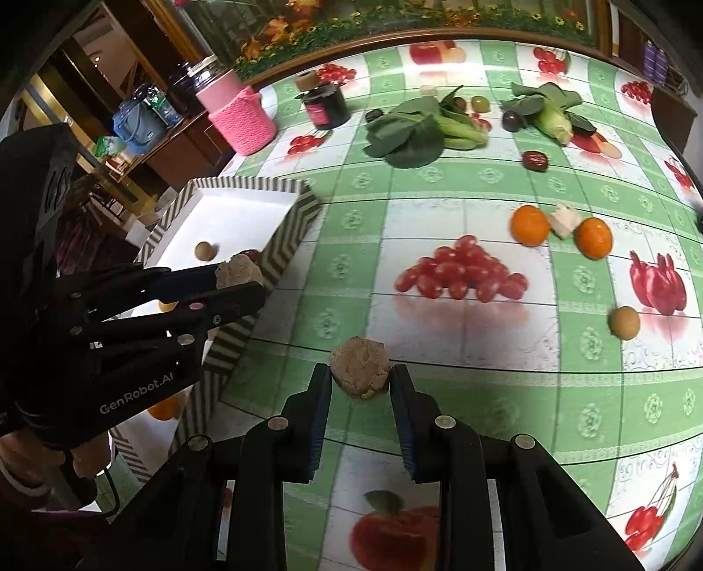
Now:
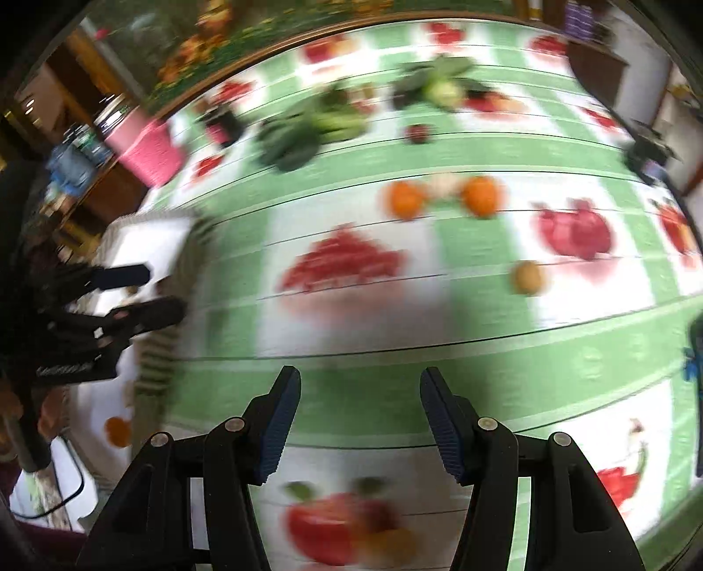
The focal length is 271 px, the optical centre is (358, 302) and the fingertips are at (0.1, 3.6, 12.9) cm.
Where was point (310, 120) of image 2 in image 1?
[432, 121]
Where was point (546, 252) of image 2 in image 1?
[638, 301]
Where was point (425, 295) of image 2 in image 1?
[536, 321]
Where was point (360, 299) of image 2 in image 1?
[478, 315]
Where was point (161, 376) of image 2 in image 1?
[232, 354]
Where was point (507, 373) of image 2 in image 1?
[591, 406]
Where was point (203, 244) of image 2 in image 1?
[308, 221]
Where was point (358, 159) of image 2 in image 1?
[478, 172]
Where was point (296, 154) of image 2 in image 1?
[411, 153]
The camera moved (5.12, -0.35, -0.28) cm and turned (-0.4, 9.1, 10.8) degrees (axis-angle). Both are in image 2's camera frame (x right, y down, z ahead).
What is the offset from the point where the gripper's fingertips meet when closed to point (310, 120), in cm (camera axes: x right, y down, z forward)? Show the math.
Match in image 1: (432, 121)
Lens distortion: too large to triangulate
Depth ≈ 21.9 cm
Right of the camera ≈ -4.7 cm
Down from the camera ≈ -17.9 cm
Offset = (right, down, depth) - fingertips = (-4.7, -17.9, 21.9) - (0.1, 3.6, 12.9) = (-4.8, -21.5, 9.0) cm
Between the fingers? no
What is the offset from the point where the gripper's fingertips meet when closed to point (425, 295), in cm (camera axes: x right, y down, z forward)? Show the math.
Match in image 1: (536, 321)
Lens distortion: too large to triangulate
Depth ≈ 17.2 cm
Right of the camera = (x - centre x) · depth / focal length = (425 - 358) · 17.2 / 271 = 4.3 cm
Down from the camera = (y - centre y) · depth / focal length = (295 - 302) · 17.2 / 271 = -0.4 cm
Offset = (right, down, depth) - fingertips = (4.3, -0.4, 17.2) - (0.1, 3.6, 12.9) = (4.2, -4.0, 4.3) cm
Between the fingers? no
